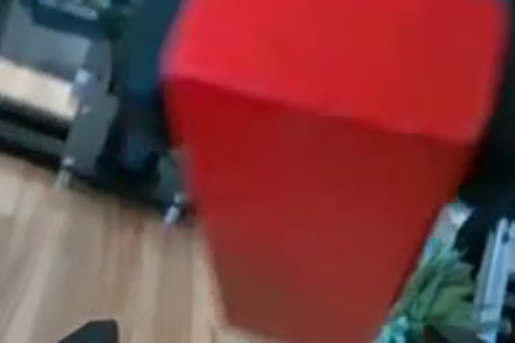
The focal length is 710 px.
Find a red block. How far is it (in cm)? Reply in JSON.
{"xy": [332, 55], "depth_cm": 5.5}
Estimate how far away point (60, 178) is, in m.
0.670
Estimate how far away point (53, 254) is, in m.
0.583
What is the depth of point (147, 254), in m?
0.630
